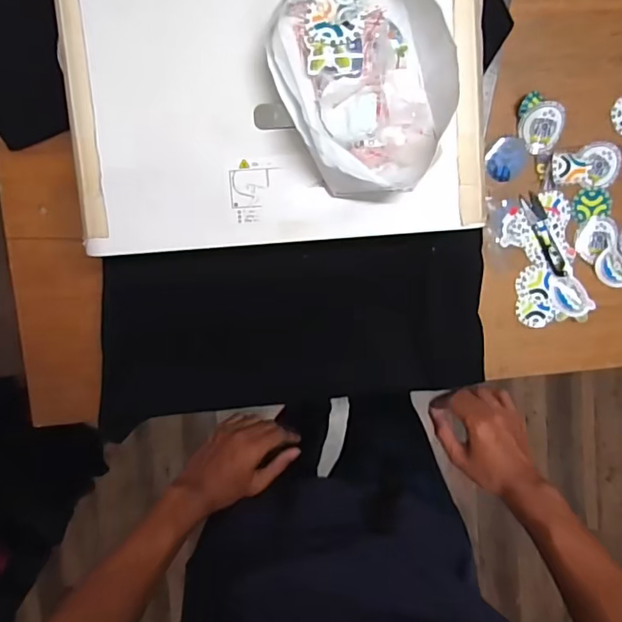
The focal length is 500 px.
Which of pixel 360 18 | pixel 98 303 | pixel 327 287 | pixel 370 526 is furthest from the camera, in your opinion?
pixel 327 287

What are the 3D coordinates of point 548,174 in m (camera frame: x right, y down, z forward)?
(0.310, -0.179, 0.650)

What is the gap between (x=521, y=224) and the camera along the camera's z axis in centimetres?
66.4

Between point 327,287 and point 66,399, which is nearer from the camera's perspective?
point 66,399

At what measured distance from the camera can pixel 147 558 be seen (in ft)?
1.608

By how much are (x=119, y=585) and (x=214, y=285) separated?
1.256 feet

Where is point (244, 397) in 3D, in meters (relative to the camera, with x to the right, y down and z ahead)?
(-0.100, 0.130, 0.756)

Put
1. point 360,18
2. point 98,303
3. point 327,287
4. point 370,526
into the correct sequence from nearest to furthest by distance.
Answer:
1. point 360,18
2. point 370,526
3. point 98,303
4. point 327,287

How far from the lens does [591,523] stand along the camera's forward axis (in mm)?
1551

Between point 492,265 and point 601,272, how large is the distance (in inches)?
5.66

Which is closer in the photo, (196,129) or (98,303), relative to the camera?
(196,129)

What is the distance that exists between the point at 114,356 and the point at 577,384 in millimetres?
1354

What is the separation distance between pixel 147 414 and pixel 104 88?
1.356ft

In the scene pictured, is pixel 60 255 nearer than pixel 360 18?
No

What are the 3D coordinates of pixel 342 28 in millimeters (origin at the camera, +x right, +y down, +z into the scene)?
(29, -257, 449)

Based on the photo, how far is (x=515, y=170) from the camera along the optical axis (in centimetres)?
65.2

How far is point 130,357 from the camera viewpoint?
2.121 ft

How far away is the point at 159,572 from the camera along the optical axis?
1.610 ft

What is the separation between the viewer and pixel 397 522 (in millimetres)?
508

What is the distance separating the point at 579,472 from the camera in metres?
1.533

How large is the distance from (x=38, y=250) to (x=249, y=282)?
0.908ft

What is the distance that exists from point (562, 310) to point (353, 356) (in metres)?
0.302

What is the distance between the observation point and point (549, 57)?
25.19 inches
